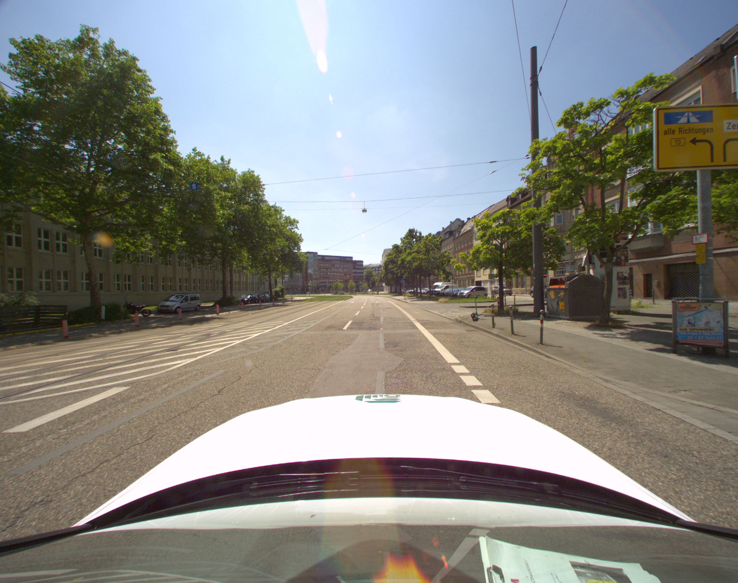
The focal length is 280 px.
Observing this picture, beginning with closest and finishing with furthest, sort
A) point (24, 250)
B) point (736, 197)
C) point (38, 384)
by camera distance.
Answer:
point (38, 384) → point (736, 197) → point (24, 250)

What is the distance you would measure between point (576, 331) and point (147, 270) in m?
43.9

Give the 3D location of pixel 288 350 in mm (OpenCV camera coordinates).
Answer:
(-2199, 1536, 7091)

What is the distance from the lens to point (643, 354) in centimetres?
574

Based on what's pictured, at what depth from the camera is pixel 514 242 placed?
14014 mm

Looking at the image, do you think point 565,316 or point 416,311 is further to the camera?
point 416,311

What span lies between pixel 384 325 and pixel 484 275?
52446 mm

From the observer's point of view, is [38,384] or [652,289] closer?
[38,384]

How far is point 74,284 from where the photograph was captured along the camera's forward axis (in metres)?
26.1

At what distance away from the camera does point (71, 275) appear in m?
26.0

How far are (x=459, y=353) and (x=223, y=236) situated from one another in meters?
25.8

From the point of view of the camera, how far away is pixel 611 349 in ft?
20.3

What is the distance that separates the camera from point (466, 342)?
25.4 ft

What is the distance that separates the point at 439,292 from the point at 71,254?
44.4 metres

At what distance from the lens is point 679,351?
19.1 feet

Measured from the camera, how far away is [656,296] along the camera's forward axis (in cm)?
2315

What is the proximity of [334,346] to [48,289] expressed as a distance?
1379 inches

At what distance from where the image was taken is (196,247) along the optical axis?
34.0 meters

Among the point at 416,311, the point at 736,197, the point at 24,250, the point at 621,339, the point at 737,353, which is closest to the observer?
the point at 737,353

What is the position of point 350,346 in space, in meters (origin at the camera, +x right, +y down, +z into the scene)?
(-0.63, 1.51, 7.49)

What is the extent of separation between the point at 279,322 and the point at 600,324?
13.0 meters

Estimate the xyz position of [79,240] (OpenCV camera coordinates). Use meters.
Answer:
(-23.72, -3.88, 22.20)

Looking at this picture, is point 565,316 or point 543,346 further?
point 565,316
